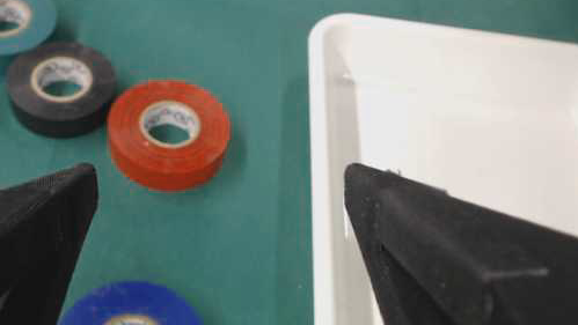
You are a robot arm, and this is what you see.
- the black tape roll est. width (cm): 6.3
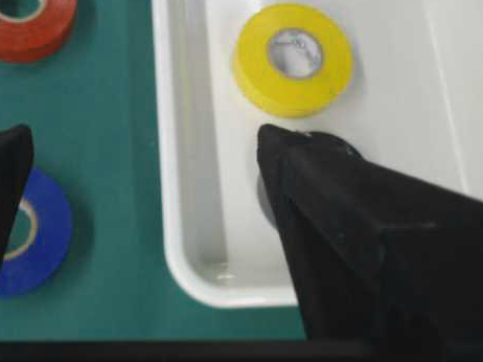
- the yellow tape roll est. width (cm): 7.2
